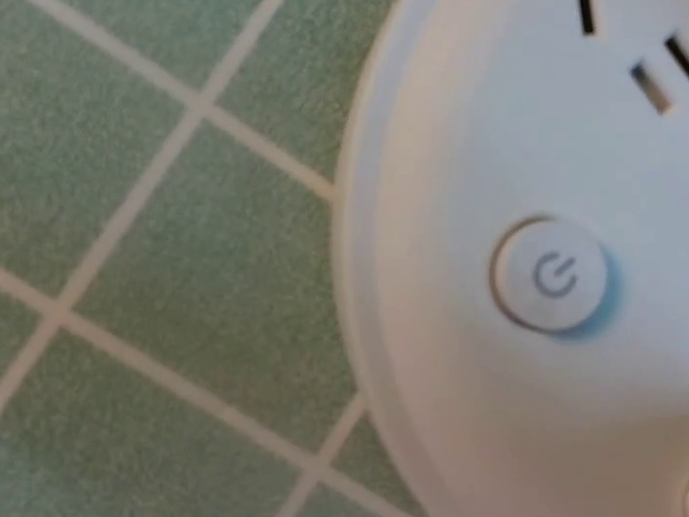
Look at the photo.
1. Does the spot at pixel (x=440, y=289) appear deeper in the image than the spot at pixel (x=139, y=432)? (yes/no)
No
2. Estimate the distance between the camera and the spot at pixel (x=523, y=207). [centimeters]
11.8 cm
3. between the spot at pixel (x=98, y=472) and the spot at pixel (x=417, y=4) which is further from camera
The spot at pixel (x=98, y=472)
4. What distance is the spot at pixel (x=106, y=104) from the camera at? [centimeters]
14.5 cm
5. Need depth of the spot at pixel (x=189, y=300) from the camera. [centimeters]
14.6 cm
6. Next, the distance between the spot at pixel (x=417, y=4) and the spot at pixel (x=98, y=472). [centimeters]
8.8 cm
